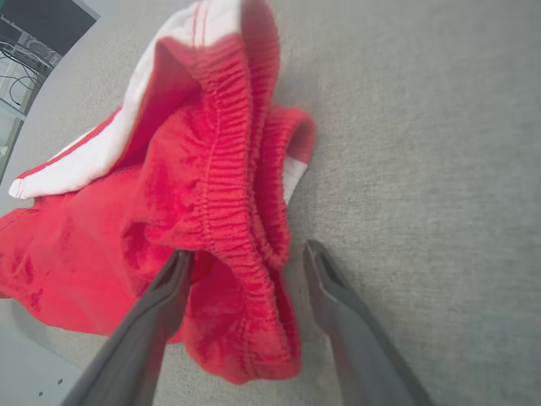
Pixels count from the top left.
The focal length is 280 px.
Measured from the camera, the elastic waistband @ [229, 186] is 8.9 centimetres away.
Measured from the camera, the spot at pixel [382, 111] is 11.1 centimetres away.
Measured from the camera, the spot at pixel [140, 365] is 5.9 centimetres away.
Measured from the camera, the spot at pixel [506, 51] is 9.5 centimetres away.
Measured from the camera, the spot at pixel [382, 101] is 11.2 centimetres away.
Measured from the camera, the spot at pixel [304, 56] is 13.8 centimetres away.
